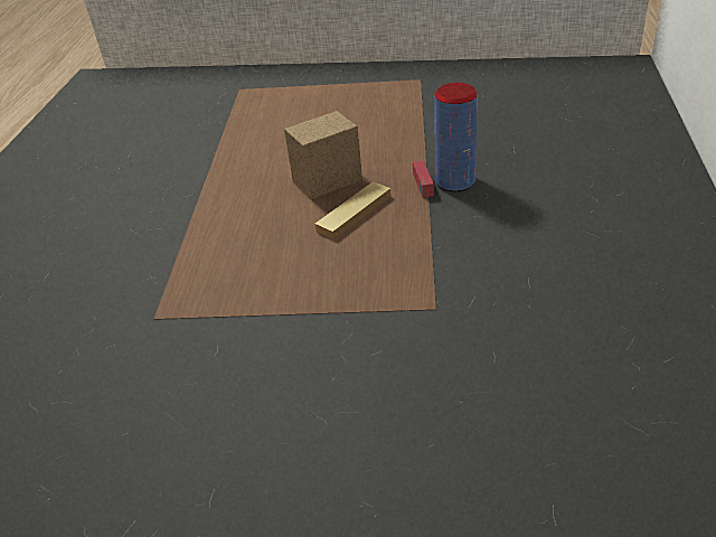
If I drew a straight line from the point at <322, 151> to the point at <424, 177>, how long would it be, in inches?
5.4 inches
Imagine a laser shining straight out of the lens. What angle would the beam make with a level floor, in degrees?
39 degrees
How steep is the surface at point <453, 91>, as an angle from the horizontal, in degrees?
0 degrees
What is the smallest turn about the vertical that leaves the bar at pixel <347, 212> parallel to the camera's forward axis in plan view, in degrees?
44 degrees
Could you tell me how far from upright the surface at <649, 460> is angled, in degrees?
90 degrees
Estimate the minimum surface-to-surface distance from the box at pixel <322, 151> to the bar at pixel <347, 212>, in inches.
1.1 inches
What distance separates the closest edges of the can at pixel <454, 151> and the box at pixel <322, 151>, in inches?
3.9 inches
